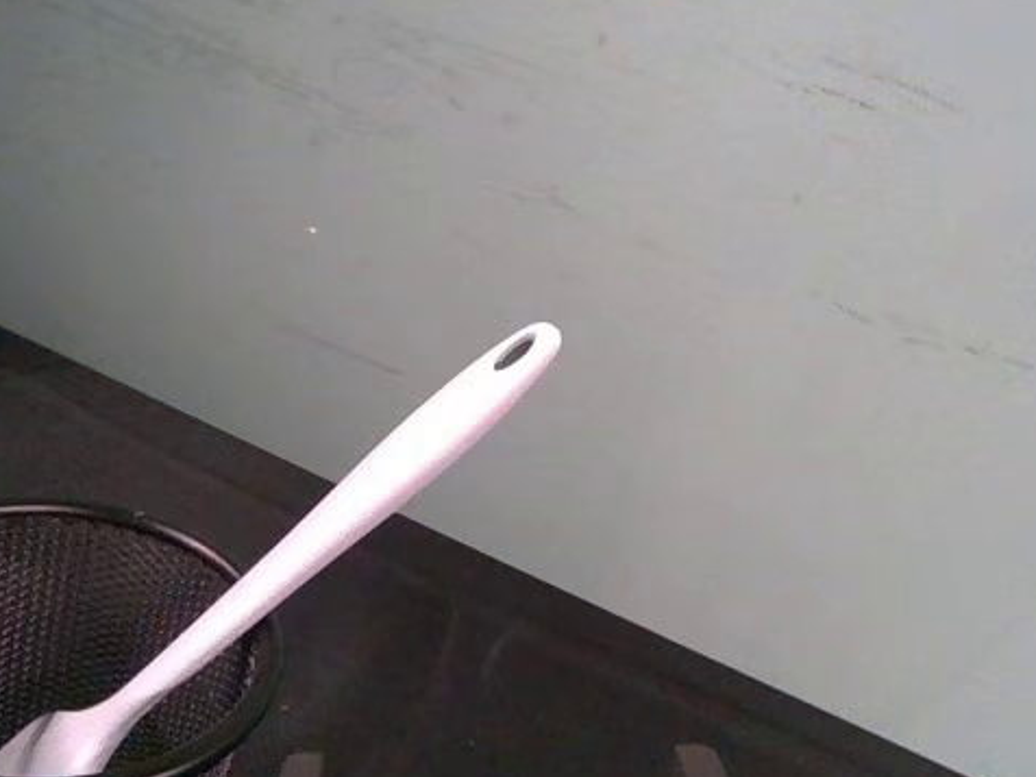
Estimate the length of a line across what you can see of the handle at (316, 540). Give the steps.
True span ≈ 12.6 cm
Edge pixels: (126, 710), (555, 328)
Span in pixels = √((555 − 126)² + (710 − 328)²) = 574 px
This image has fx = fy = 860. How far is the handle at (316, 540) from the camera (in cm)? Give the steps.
Distance from the camera = focal length × true span / span in pixels = 860 × 12.6 / 574 = 18.9 cm
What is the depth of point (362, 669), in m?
0.351
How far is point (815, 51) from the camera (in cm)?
57.8
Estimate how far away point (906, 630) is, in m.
0.710
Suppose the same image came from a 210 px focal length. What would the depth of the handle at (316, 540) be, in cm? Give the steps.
Distance from the camera = focal length × true span / span in pixels = 210 × 12.6 / 574 = 4.6 cm
